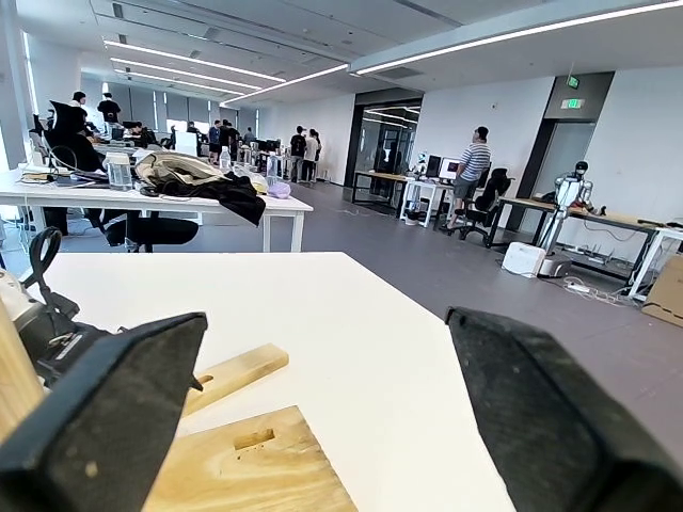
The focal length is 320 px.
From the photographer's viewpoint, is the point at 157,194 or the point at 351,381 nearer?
the point at 351,381

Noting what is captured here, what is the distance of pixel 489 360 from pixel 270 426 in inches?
10.52

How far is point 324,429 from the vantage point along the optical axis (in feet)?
1.056

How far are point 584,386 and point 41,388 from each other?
292mm

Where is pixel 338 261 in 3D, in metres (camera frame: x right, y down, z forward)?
(0.008, -0.056, 0.786)

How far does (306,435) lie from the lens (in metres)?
0.293

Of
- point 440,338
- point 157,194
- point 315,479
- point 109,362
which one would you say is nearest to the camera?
point 109,362

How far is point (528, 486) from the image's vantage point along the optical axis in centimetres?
6.4

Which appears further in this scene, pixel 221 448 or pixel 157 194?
pixel 157 194

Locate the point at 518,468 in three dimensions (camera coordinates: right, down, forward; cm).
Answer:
(3.8, 3.8, 6.7)

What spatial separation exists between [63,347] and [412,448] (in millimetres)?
309

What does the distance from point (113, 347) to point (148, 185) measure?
1.421 m

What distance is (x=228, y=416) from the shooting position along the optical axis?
327 millimetres

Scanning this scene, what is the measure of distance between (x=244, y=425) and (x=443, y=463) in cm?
19.0

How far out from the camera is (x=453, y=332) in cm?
9.7

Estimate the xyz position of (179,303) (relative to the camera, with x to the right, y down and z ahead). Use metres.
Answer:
(-0.258, 0.030, 0.538)

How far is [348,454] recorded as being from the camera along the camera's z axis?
29.6 centimetres

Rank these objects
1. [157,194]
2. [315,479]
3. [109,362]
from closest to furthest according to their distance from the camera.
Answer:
[109,362] < [315,479] < [157,194]

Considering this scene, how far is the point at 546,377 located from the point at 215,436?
0.287 m

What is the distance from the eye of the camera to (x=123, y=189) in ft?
4.153

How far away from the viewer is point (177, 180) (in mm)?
1288

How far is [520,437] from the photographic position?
0.066 meters

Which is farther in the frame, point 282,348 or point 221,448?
point 282,348
